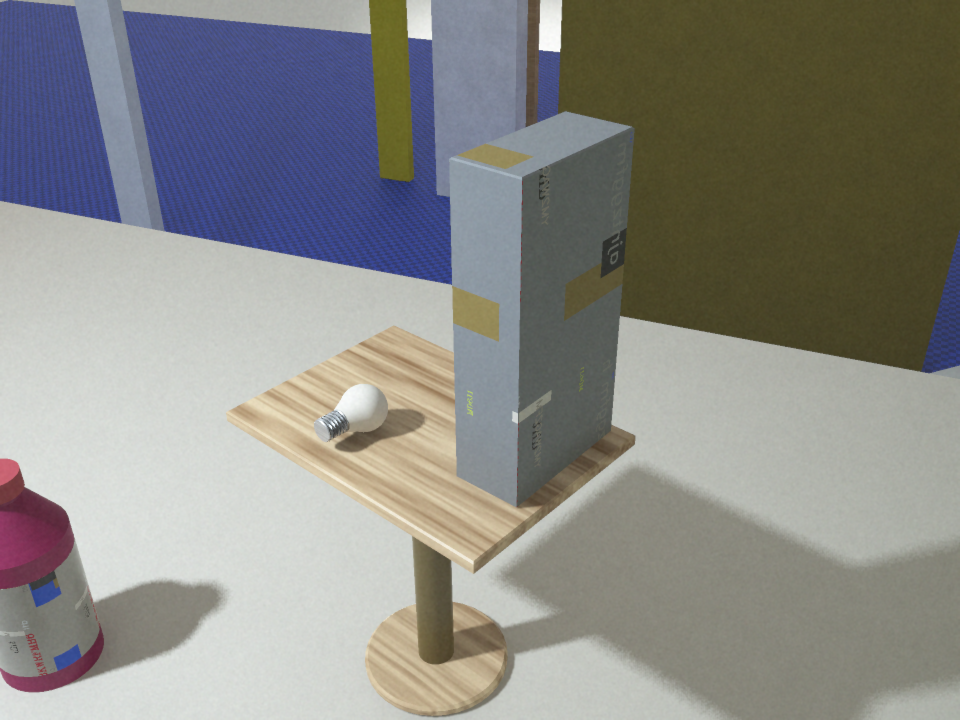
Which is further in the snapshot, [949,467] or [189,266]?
[189,266]

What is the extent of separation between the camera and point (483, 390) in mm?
469

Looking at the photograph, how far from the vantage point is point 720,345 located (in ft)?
3.313

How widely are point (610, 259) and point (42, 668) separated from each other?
45.0 centimetres

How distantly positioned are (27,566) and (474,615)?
29.0cm

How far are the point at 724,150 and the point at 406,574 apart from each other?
5.497 feet

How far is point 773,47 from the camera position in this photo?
6.609 feet

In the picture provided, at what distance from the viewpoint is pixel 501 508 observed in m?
0.490

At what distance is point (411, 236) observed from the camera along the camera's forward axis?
2.950m

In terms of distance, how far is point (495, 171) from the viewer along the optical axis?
407 mm

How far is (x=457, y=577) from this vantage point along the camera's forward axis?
28.42 inches

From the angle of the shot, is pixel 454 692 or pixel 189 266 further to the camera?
pixel 189 266

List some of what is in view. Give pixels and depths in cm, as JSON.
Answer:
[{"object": "box", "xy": [536, 297], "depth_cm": 43.7}]

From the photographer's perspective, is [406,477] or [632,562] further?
[632,562]

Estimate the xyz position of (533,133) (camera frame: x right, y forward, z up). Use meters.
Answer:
(0.025, 0.447, 0.104)

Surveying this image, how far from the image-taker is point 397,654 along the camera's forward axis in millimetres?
649

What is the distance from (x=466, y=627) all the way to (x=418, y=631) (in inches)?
1.83

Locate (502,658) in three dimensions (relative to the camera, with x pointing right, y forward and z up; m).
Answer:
(0.015, 0.646, -0.199)
